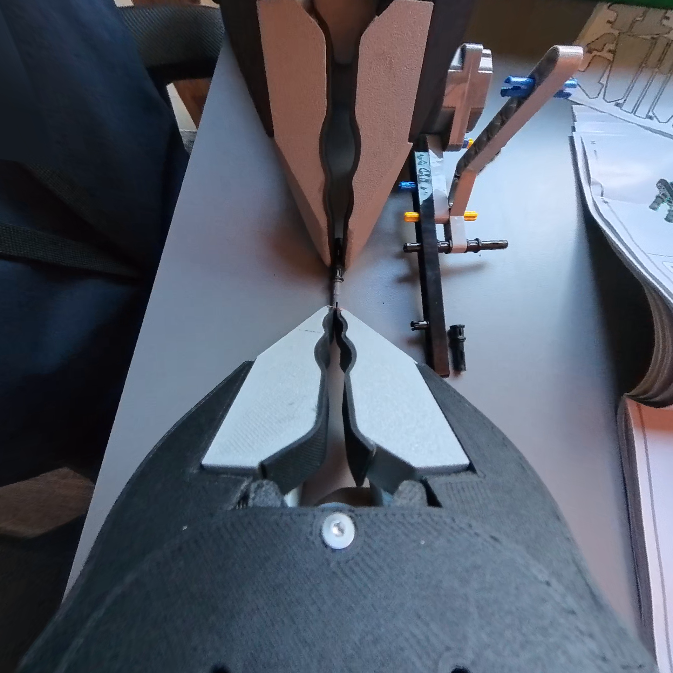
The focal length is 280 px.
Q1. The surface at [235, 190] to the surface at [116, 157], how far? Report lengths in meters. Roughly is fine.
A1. 0.07m

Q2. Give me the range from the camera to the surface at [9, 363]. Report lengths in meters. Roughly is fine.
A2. 0.14m

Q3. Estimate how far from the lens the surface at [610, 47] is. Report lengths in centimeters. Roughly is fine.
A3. 19cm

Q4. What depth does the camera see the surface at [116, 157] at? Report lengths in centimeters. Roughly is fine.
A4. 17cm

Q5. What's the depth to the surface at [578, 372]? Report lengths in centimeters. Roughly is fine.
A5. 14cm

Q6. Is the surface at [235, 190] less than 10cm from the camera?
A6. No

